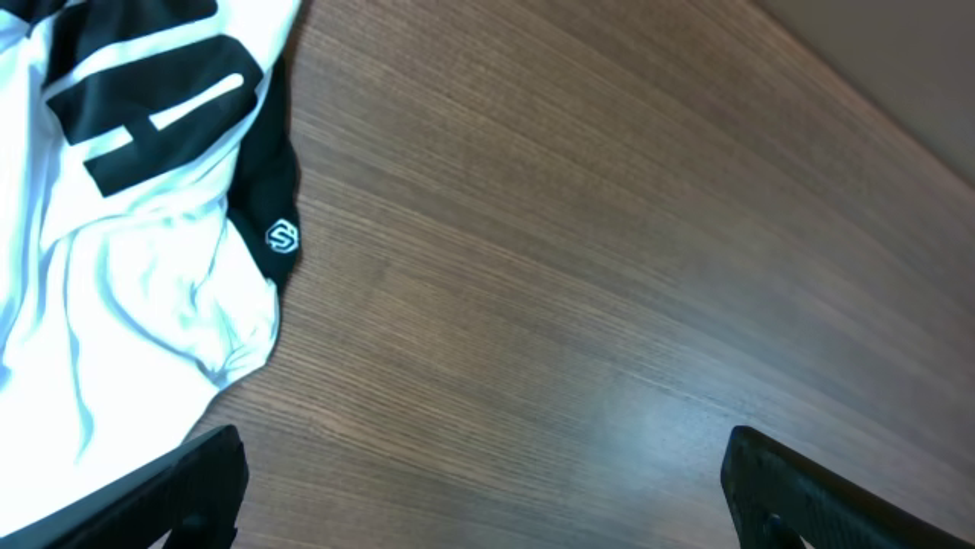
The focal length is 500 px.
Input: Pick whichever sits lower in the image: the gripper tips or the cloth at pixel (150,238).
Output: The gripper tips are lower in the image.
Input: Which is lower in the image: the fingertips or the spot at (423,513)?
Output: The spot at (423,513) is lower in the image.
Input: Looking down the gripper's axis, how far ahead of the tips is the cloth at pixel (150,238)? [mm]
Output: 129 millimeters more.
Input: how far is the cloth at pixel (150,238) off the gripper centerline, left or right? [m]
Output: Something like 0.148 meters left.
